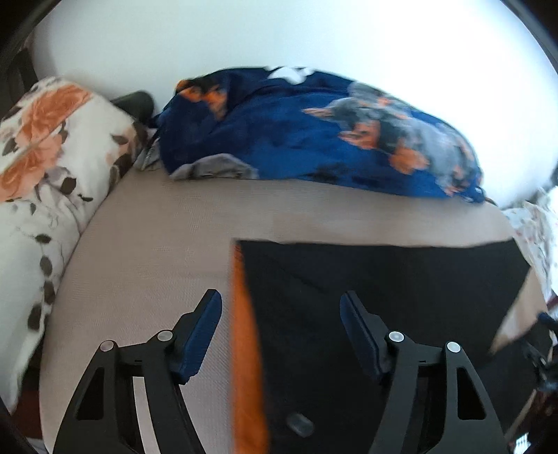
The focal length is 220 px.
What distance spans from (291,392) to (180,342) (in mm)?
122

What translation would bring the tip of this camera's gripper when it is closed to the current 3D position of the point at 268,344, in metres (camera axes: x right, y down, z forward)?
(-0.009, 0.057, 0.035)

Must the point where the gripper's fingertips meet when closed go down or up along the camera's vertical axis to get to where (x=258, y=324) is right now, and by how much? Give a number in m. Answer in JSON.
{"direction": "down", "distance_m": 0.042}

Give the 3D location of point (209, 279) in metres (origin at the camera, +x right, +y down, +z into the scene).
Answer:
(-0.070, 0.043, 0.206)

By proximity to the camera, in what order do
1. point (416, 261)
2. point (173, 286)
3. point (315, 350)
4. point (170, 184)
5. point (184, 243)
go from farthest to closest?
point (170, 184)
point (416, 261)
point (184, 243)
point (173, 286)
point (315, 350)

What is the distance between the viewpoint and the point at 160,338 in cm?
6.9

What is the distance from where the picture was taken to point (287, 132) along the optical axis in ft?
0.906

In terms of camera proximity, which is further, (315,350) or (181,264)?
(181,264)

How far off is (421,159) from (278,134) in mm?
260

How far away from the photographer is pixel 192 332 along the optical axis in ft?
0.247

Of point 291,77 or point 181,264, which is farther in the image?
point 291,77

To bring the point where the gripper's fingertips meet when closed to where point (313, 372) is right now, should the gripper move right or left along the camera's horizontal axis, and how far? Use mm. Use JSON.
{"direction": "right", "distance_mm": 30}

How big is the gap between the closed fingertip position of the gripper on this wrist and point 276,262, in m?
0.094

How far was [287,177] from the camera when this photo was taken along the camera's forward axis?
0.320 m

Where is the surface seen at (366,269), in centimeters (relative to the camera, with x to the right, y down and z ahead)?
(10.2, 3.9, 23.7)

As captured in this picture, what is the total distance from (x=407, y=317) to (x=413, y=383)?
19.2 cm

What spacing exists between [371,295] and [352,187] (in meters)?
0.196

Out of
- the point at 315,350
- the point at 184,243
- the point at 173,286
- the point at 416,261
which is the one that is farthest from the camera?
the point at 416,261

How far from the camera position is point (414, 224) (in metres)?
0.310

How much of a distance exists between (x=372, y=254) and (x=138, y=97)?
524 mm

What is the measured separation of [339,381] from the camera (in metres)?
0.153

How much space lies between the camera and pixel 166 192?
0.277 meters

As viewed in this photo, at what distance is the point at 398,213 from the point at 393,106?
0.216 metres

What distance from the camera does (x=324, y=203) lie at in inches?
11.97

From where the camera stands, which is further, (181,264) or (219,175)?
(219,175)

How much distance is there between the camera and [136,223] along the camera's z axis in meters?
0.234

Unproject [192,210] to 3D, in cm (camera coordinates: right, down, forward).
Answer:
(-11.3, -3.4, 26.1)
